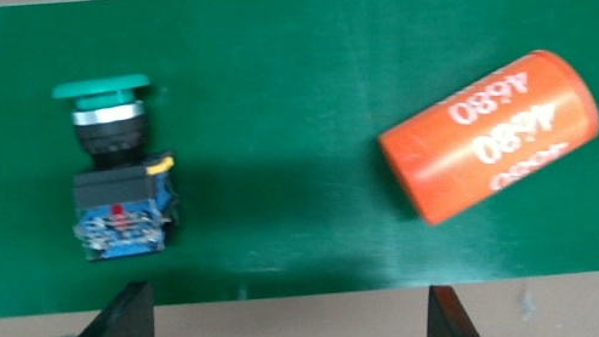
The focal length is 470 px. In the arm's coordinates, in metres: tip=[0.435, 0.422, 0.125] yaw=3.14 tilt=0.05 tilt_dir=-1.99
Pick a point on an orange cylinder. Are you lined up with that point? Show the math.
Orange cylinder: pixel (490, 135)
Where the gripper would land: (299, 241)
Error right in the picture: about 0.082 m
Error up in the picture: about 0.053 m
Picture right, in the arm's axes = (cos(yaw), sin(yaw)) = (cos(3.14), sin(3.14)) = (-1.000, 0.002)
Picture up, in the arm's axes = (-sin(yaw), cos(yaw)) = (-0.002, -1.000)
Move = error right * picture right + error up * picture up = 0.082 * (-1.000, 0.002) + 0.053 * (-0.002, -1.000) = (-0.082, -0.053) m
New position = tip + move = (0.435, 0.422) + (-0.082, -0.053) = (0.353, 0.369) m
Distance to move = sqrt((-0.082)^2 + (-0.053)^2) = 0.098 m
Lined up (within 0.02 m)? 0.098 >= 0.02, so no
